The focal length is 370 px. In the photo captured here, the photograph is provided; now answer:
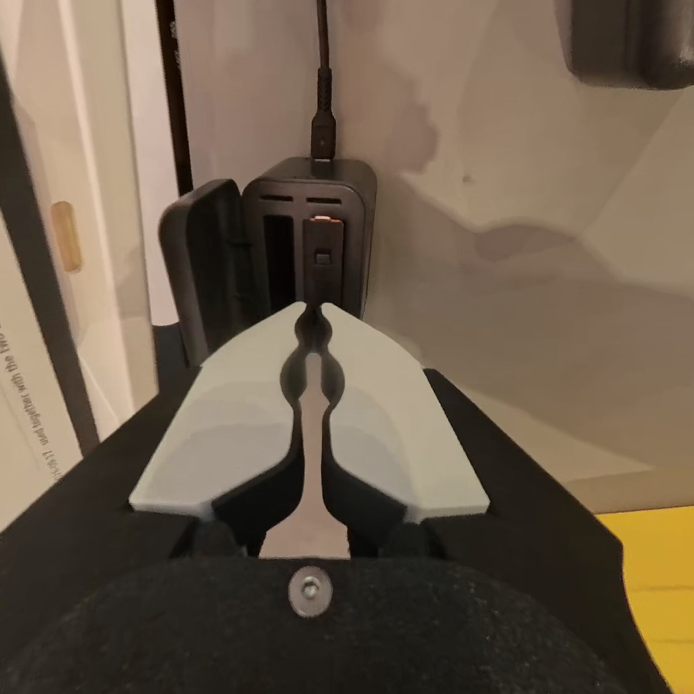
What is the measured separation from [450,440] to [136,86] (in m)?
0.192

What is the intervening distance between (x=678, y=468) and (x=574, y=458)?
0.184 feet

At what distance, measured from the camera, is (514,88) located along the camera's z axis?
14.5 cm

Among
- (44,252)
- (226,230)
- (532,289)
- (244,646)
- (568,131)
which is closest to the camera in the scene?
(244,646)

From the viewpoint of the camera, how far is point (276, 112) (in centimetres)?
15.8

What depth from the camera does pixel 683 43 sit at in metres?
0.090

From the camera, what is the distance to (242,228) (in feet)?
0.465

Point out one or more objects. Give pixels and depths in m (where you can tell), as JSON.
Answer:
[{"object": "black battery", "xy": [322, 260], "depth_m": 0.144}, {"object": "open black charger", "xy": [353, 188], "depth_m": 0.128}, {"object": "cable", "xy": [322, 59]}, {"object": "yellow bin", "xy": [689, 587], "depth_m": 0.230}]

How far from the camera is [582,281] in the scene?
7.33 inches

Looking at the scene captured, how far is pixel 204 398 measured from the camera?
0.082m

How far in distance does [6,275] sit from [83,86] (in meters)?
0.048

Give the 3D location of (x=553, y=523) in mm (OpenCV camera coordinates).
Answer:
(33, 29, 66)

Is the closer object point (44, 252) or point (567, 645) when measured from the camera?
point (567, 645)

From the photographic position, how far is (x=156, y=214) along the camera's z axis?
188 millimetres

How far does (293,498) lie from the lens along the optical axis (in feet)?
0.246

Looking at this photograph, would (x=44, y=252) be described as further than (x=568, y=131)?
No

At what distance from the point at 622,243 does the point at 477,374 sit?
0.307 feet

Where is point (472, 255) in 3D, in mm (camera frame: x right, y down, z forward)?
(60, -45, 185)
